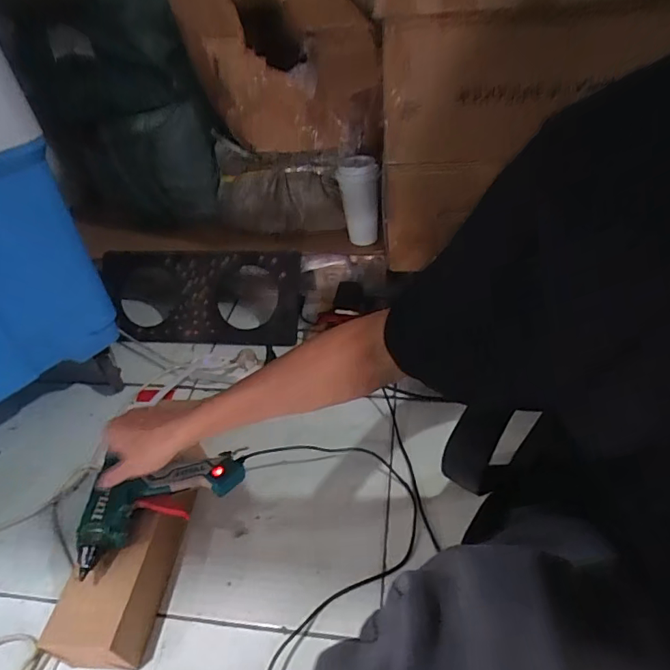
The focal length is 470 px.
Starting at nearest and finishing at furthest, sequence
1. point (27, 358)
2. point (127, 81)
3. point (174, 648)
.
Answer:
point (174, 648) < point (27, 358) < point (127, 81)

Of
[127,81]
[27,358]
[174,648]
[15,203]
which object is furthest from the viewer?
[127,81]

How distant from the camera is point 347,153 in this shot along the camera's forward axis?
1.039m

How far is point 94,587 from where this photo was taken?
570 mm

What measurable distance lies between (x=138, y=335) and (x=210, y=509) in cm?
45.1

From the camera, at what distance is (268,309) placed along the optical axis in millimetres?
1134

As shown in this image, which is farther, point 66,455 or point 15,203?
point 66,455

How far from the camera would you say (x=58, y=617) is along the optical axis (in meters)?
0.544

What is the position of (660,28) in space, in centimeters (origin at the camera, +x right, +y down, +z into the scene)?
(47.8, -45.0, 68.7)

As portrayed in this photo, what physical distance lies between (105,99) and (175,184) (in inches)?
8.41

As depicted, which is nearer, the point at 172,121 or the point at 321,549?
the point at 321,549

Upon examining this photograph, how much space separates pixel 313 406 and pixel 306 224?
65.4 centimetres

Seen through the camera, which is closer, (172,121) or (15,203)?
(15,203)

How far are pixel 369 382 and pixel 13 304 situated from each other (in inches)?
23.80

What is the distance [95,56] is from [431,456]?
3.304 ft

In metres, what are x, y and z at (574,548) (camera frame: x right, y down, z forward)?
(0.155, 0.138, 0.298)

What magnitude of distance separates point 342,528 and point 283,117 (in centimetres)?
88.3

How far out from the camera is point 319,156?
3.334 ft

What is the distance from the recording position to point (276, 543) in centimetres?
67.9

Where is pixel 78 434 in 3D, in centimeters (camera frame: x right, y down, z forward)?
(-46.1, 17.9, 85.1)

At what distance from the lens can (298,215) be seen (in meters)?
1.023

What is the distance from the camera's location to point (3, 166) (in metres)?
0.629

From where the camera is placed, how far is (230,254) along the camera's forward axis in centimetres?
102.5
